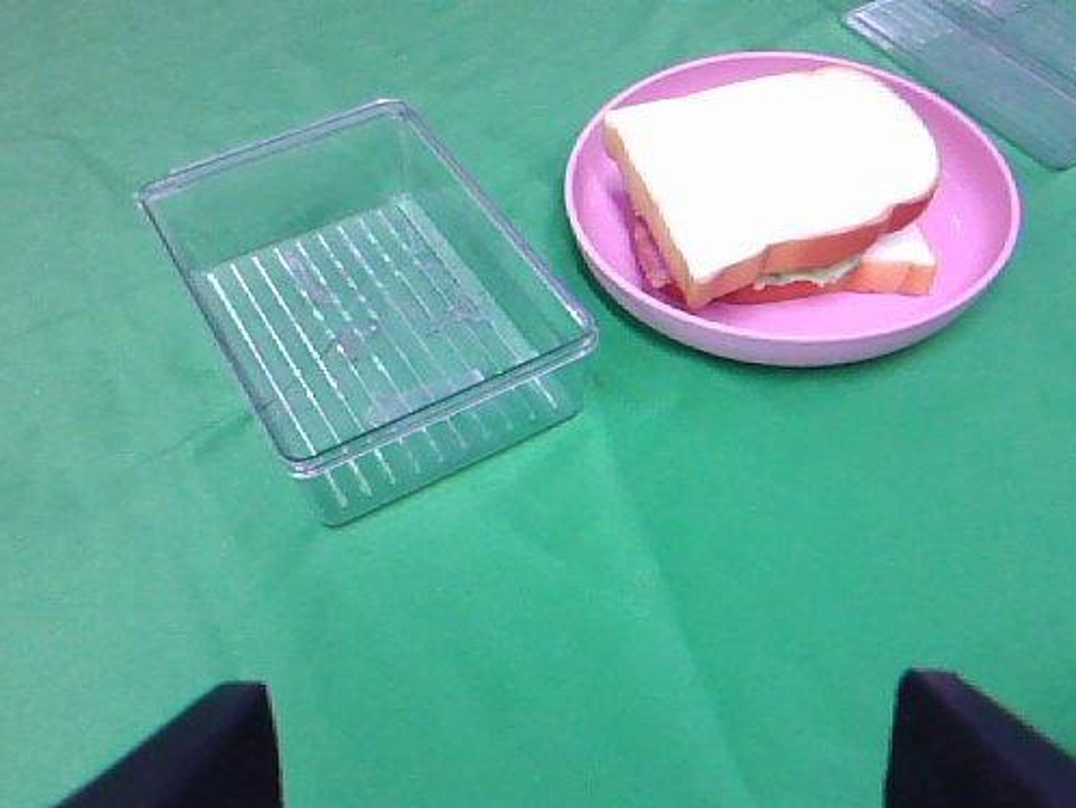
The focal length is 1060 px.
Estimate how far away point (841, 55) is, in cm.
62.2
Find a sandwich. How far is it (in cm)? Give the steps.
Pixel: (783, 184)
Endpoints: (627, 196), (938, 175)
Size in pixels = √((938 - 627)² + (196 - 175)²) = 312 px
Real size ≈ 13.7 cm
Distance from the camera = focal length × real size / size in pixels = 1060 × 13.7 / 312 = 46.5 cm
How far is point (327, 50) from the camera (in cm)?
63.5
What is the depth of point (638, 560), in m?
0.414
